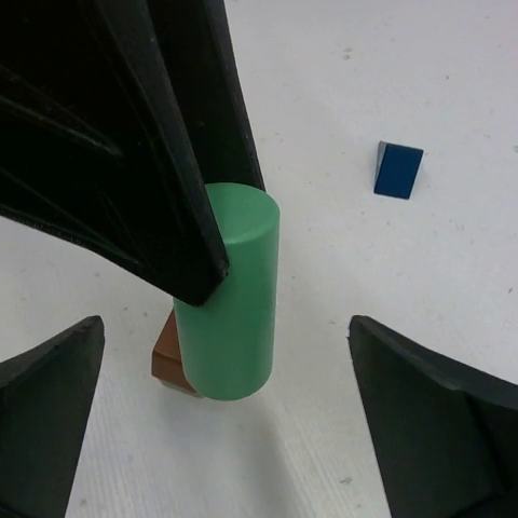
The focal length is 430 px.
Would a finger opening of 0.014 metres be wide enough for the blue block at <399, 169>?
No
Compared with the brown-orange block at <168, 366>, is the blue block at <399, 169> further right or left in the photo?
Right
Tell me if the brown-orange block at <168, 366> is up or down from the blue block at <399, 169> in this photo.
Down
